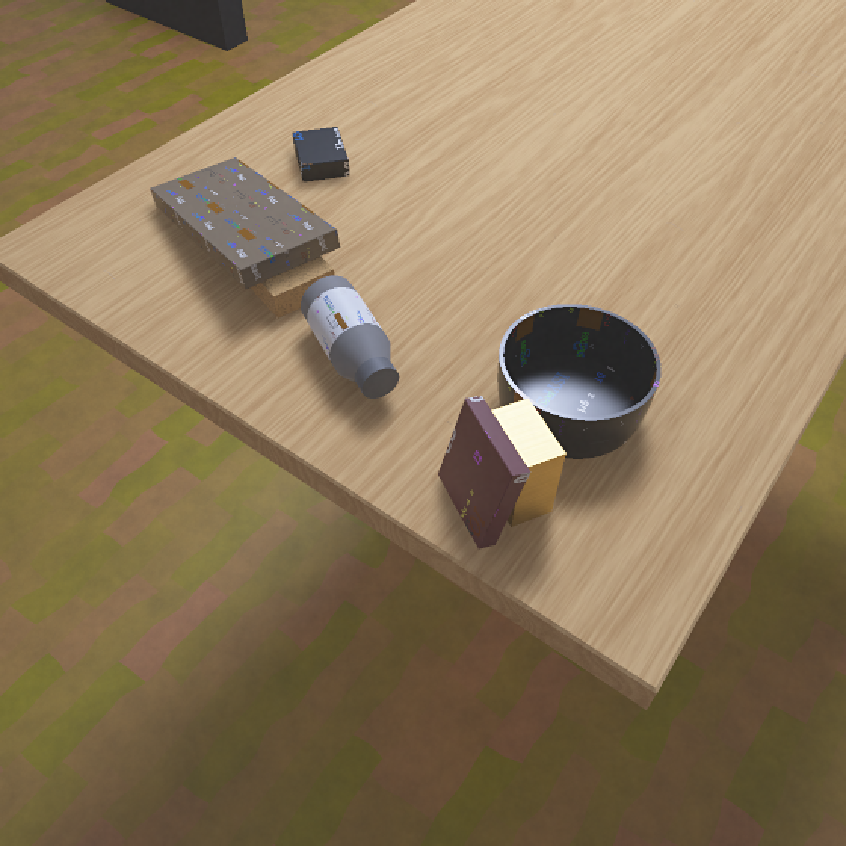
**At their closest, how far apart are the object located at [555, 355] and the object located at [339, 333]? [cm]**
7

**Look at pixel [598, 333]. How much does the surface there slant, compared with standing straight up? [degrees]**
4

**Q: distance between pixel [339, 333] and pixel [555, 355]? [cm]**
17

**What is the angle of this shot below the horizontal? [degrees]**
51

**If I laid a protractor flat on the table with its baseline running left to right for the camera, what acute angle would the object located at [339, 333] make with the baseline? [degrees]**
63

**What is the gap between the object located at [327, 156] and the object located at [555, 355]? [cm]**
29

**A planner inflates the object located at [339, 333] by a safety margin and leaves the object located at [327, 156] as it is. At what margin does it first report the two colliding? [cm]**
19

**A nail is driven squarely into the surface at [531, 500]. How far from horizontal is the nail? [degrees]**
0

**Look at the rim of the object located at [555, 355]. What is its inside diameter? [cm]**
11

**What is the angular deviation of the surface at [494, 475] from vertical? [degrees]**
13

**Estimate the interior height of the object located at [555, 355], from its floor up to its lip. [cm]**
5

